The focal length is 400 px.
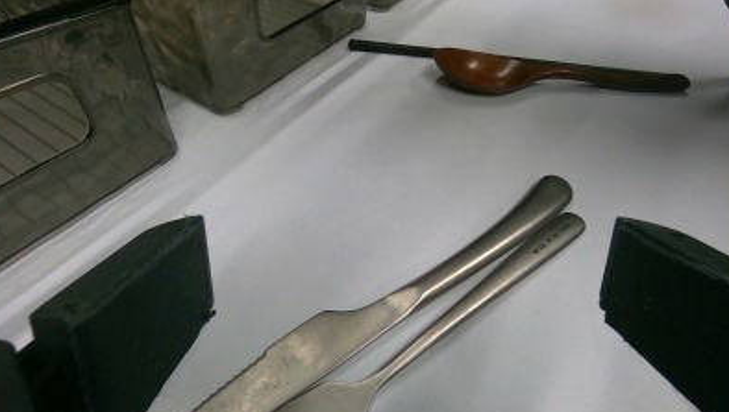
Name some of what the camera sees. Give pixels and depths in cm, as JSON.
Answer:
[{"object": "spoon", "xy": [522, 71], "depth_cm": 25.6}, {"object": "knife", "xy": [385, 315], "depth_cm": 15.7}]

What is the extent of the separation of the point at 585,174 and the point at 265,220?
0.170 meters

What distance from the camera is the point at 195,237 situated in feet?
0.254

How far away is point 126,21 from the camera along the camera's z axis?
16.0cm

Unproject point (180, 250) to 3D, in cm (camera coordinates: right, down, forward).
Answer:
(-3.3, 0.8, 7.3)

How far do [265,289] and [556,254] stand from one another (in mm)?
127

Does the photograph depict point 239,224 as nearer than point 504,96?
Yes

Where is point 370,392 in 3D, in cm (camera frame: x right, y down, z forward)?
(0.2, 6.5, 13.9)

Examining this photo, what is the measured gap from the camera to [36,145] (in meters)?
0.206

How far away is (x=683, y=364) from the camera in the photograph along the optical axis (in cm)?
6.7

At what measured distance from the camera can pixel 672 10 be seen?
35.7cm

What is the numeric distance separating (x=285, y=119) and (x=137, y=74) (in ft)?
0.258

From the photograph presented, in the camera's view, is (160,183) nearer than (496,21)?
Yes

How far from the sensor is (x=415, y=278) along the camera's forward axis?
17.0 cm

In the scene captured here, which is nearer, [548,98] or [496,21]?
[548,98]

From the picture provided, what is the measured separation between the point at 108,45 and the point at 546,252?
0.659ft

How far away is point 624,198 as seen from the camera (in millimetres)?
205

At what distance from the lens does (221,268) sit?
0.549 feet
